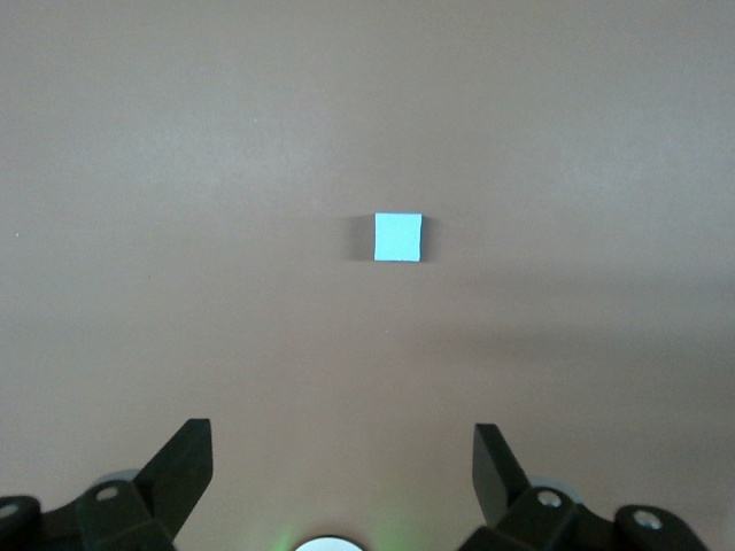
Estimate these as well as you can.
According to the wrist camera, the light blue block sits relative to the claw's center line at 9.2 cm up.
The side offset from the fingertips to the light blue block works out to 4.3 cm right.
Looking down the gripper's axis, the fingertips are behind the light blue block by 42.7 cm.
